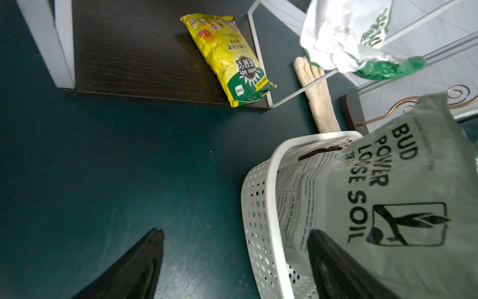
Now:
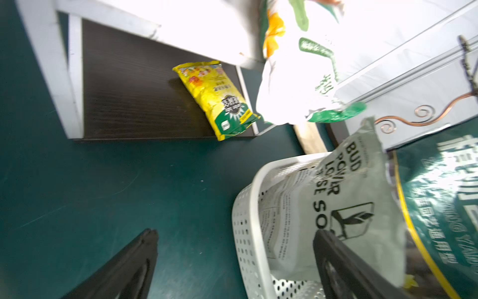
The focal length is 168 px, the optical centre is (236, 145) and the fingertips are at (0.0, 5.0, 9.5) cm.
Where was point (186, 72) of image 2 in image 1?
[195, 23]
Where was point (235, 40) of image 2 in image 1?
out of view
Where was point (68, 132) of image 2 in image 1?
[57, 80]
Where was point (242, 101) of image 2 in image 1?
[257, 65]
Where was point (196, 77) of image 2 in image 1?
[207, 31]
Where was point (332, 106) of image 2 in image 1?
[386, 58]
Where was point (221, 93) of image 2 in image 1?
[235, 53]
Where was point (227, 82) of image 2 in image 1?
[242, 41]
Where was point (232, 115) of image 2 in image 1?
[247, 80]
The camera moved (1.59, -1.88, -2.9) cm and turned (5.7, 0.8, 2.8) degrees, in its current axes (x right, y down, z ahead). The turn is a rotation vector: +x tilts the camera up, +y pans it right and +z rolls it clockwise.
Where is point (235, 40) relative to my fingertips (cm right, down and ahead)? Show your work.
Match in image 1: out of view, so can't triangulate
Depth ≈ 13.4 cm
Right of the camera ≈ -0.1 cm
Down from the camera ≈ -7.8 cm
Offset = (right, down, depth) - fingertips = (-0.1, -7.8, 13.4) - (0.0, 5.0, 9.5) = (-0.1, -12.8, 3.9) cm
If I closed now, would that point be between the fingertips? no
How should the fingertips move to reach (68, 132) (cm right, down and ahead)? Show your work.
Match in image 1: (57, 80)
Lens distortion: small
Corrected for the turn = (57, 80) rotated by (-5.7, -0.8, -2.8) degrees = (55, 106)
Shift in y = 106 - 132 = -26 px
Pixels from centre = 106 - 145 = -39 px
Depth = (focal length · move down - pixels from centre · move ahead) / shift = (168 · (-1.88) - (-39) · (-2.9)) / (-26) = (-315.84 - 113.1) / (-26) = -428.94 / (-26) = 16.5 cm
Right of the camera = (x - centre x) · depth / focal length = (68 - 236) · 16.5 / 168 = -16.5 cm
Down from the camera = (y - centre y) · depth / focal length = (132 - 145) · 16.5 / 168 = -1.3 cm
Offset = (right, down, depth) - fingertips = (-16.5, -1.3, 16.5) - (0.0, 5.0, 9.5) = (-16.5, -6.3, 7.0) cm
If I closed now, would that point be between the fingertips? no
